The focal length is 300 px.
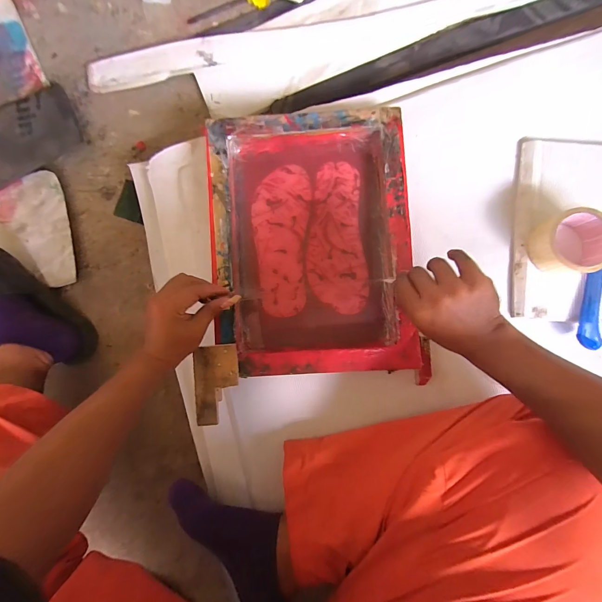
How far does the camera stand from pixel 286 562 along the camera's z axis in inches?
16.84

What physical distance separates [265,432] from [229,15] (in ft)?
2.597

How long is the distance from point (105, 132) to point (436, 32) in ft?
2.191

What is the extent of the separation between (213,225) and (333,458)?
0.394 meters

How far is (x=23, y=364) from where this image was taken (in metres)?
0.480

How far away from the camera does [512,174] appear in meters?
0.486

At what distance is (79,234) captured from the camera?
588 millimetres

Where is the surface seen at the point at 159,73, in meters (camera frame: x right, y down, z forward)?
(-0.270, -0.434, 0.579)

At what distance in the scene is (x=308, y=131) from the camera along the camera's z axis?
1.584 ft

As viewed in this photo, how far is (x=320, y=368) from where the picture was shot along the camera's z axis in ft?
1.503

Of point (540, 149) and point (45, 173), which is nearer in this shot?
point (540, 149)

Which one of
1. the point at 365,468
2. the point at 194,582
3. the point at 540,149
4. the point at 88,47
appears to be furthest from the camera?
the point at 88,47

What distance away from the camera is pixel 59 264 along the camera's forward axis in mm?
574

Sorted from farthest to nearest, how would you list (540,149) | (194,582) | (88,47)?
1. (88,47)
2. (194,582)
3. (540,149)

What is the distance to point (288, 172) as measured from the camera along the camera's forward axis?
508 millimetres

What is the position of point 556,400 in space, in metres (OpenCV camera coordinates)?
(0.241, 0.094, 0.286)

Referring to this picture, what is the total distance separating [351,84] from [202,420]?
632 mm

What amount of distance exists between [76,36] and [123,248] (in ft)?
1.438

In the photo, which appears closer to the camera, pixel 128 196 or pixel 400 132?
pixel 400 132

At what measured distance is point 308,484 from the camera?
437 millimetres

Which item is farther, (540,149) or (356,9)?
(356,9)

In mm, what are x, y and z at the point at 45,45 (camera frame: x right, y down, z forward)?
(-509, -508, 604)

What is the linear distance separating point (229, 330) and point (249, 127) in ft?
1.047
